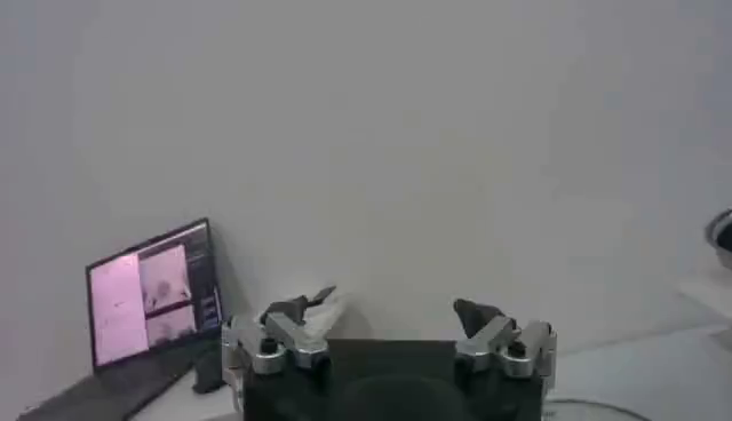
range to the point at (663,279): 60.3 cm
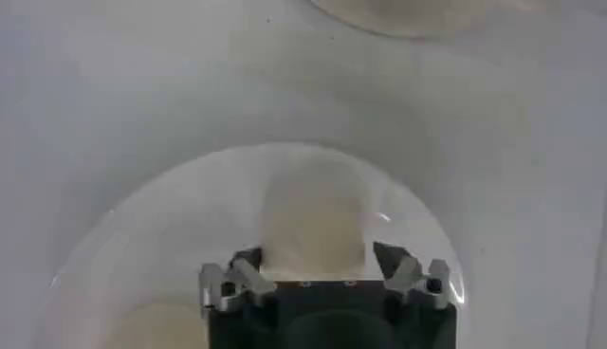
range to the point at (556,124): 30.7 cm
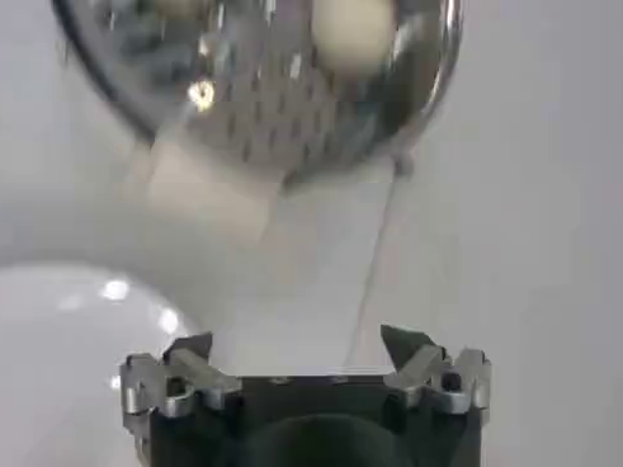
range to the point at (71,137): 38.1 cm
